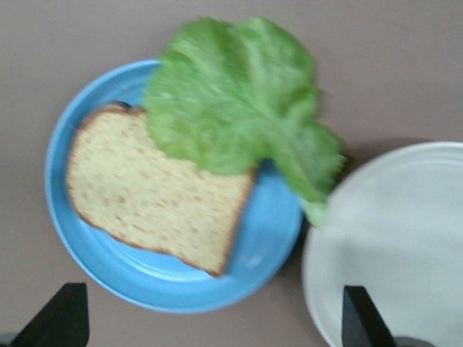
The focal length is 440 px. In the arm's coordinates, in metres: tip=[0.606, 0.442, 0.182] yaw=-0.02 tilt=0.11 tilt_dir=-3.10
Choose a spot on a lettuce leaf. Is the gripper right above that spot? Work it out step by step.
Lettuce leaf: at (230, 97)
Where the gripper would land: (258, 184)
Gap right in the picture ≈ -0.015 m
Gap up in the picture ≈ 0.071 m
Picture right, in the arm's axes = (cos(yaw), sin(yaw)) = (cos(-0.02), sin(-0.02)) = (1.000, -0.020)
Picture up, in the arm's axes = (-sin(yaw), cos(yaw)) = (0.020, 1.000)
Move = gap right * picture right + gap up * picture up = -0.015 * (1.000, -0.020) + 0.071 * (0.020, 1.000) = (-0.014, 0.071) m
Target = tip + move = (0.606, 0.442) + (-0.014, 0.071) = (0.592, 0.513) m
Distance to move = sqrt((-0.014)^2 + 0.071^2) = 0.072 m
Lined up (within 0.02 m)? 0.072 >= 0.02, so no
